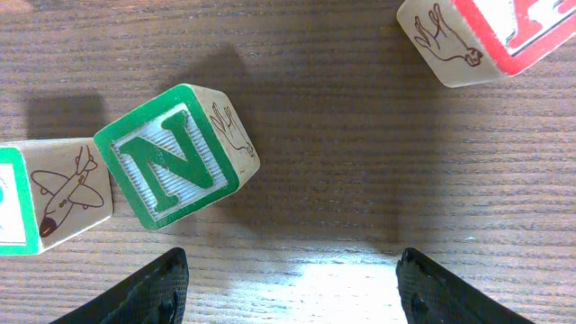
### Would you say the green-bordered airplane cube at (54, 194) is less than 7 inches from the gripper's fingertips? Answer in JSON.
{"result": true}

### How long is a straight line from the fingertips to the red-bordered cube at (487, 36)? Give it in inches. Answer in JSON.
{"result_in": 3.2}

